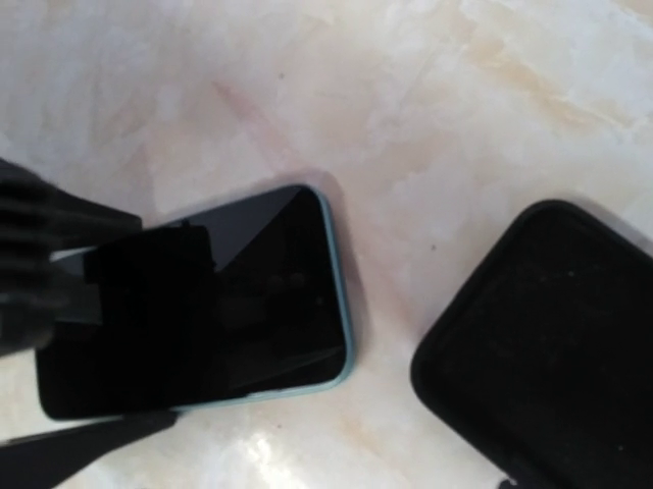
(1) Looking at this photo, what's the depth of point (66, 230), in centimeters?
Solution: The depth is 19 centimeters.
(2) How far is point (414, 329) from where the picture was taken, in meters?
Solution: Approximately 0.17 meters.
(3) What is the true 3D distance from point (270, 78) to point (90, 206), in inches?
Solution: Looks like 3 inches.
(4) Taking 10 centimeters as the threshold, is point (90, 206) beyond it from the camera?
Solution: yep
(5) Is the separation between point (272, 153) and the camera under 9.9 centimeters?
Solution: nope
